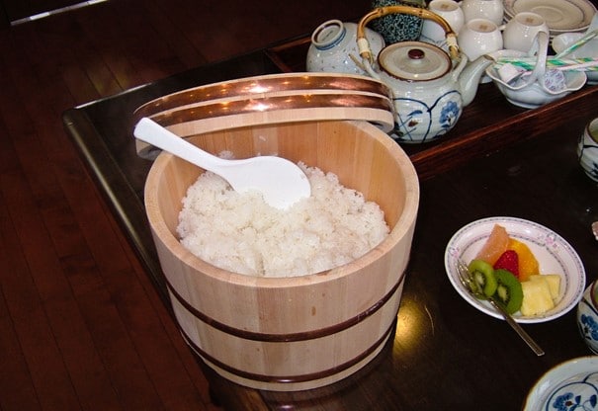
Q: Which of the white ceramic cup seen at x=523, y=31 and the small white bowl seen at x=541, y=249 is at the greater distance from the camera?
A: The white ceramic cup is deeper.
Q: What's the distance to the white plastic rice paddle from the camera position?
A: The white plastic rice paddle sits about 1002 mm away.
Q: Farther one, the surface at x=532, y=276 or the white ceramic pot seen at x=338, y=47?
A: The white ceramic pot seen at x=338, y=47, I'd say.
